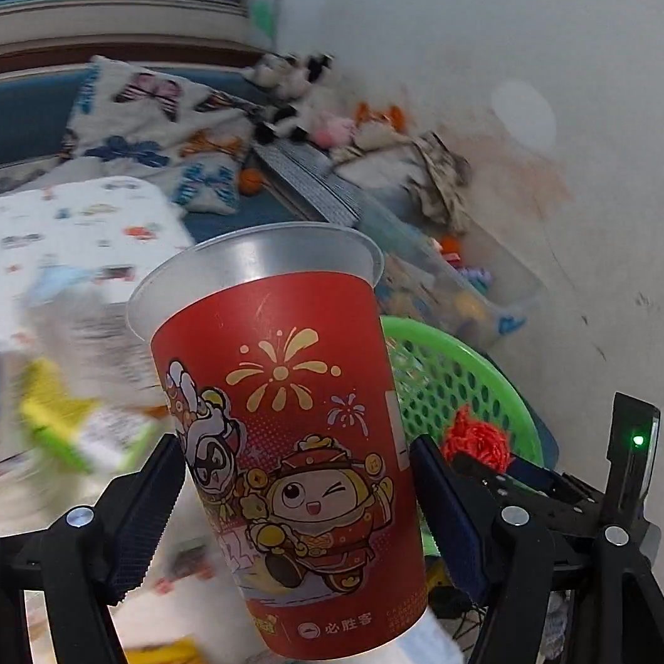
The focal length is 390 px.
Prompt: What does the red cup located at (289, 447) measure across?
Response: That'd be about 5.7 cm.

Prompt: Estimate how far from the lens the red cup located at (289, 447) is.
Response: It's roughly 8.4 cm from the lens.

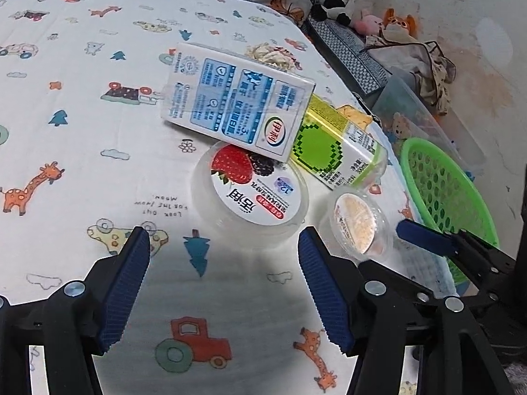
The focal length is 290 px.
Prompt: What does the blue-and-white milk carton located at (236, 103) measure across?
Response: That'd be about 6.4 cm.

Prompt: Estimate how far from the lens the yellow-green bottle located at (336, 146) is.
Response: It's roughly 23.5 cm from the lens.

